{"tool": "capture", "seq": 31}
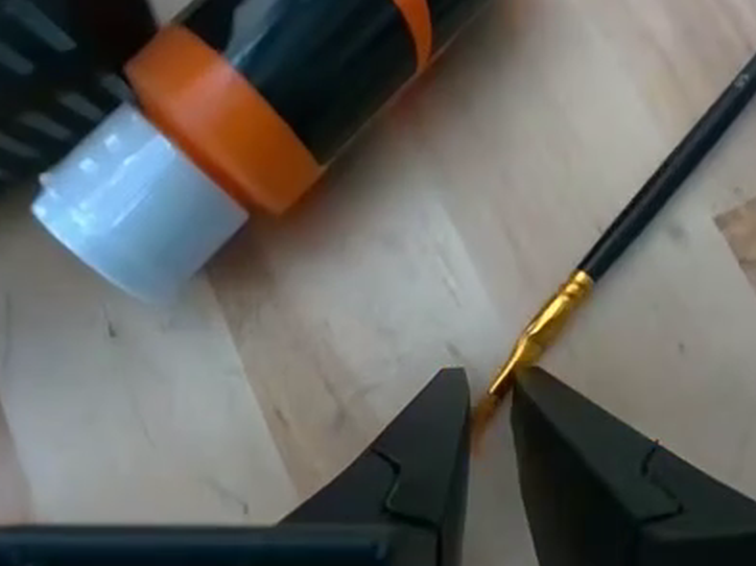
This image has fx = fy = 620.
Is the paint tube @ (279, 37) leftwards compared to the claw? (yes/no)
yes
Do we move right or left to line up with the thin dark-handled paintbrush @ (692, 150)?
right
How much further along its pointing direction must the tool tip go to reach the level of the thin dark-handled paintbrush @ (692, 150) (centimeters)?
about 1.9 cm
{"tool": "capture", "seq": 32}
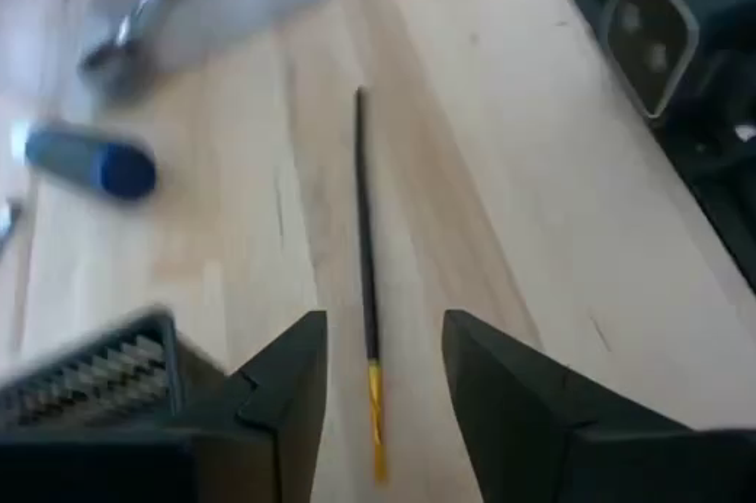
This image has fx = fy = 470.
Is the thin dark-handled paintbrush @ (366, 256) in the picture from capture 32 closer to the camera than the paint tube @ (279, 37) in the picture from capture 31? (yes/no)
no
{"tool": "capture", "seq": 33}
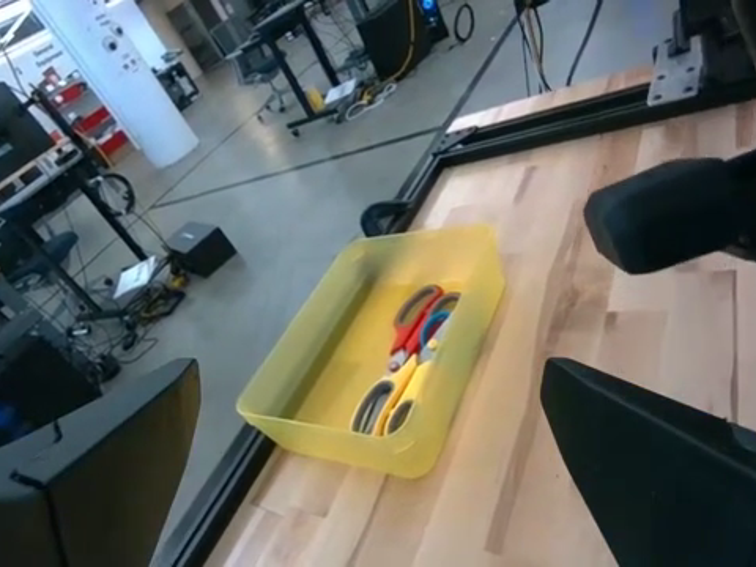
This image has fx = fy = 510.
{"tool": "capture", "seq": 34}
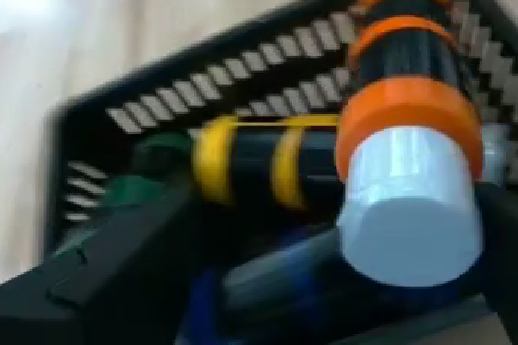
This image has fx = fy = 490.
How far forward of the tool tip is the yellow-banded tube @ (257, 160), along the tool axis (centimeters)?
about 5.2 cm
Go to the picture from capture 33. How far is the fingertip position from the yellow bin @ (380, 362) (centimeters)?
about 42.7 cm
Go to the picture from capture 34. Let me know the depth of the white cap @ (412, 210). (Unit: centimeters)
about 8.9 cm
